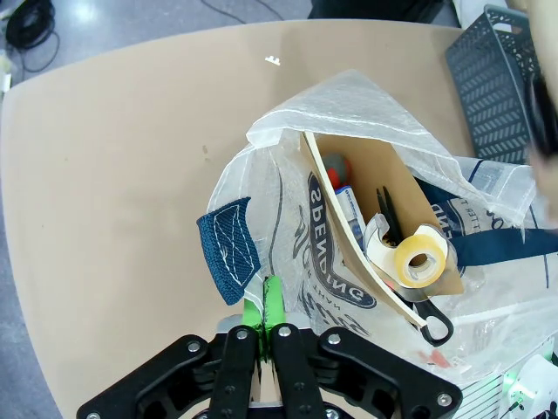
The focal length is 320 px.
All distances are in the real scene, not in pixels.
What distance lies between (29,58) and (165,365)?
1882 mm

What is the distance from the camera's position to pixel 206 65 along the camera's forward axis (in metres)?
0.371

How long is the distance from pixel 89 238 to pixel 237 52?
0.306m

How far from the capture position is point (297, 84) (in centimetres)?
38.6

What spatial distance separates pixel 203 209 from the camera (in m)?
0.368

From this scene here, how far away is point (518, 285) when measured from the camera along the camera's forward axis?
0.801 ft

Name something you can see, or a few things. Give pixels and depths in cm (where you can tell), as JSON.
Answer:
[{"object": "navy strap", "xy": [228, 249]}, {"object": "tape roll", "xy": [420, 260], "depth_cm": 25.4}]

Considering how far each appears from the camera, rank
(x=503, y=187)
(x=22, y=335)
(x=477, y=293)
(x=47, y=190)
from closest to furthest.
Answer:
(x=503, y=187)
(x=477, y=293)
(x=47, y=190)
(x=22, y=335)

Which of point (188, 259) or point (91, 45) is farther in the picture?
point (91, 45)

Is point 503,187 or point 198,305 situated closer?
point 503,187

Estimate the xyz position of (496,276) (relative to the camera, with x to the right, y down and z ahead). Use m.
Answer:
(0.221, 0.063, 0.264)

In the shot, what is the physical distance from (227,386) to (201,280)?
0.981 feet

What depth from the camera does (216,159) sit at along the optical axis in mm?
371

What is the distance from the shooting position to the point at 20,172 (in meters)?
0.334

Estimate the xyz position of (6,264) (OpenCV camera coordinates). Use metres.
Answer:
(-1.381, 0.260, 1.163)

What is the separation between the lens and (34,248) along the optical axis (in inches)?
13.26

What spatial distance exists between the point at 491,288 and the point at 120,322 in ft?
1.415

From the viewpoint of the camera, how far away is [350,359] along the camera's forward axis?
0.305 ft
